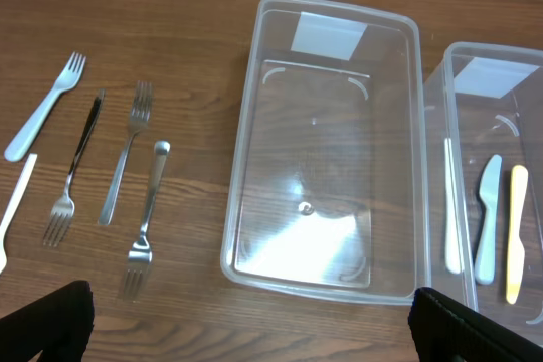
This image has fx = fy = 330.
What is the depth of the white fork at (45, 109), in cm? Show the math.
True size ≈ 16.2 cm
Opposite edges: (10, 160), (83, 56)
Apparent size = sqrt((83 - 10)^2 + (160 - 56)^2) = 127 px
Depth = focal length * true size / apparent size = 330 * 16.2 / 127 = 42.1 cm
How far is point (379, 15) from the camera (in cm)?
37.0
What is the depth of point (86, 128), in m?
0.403
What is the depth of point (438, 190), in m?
0.415
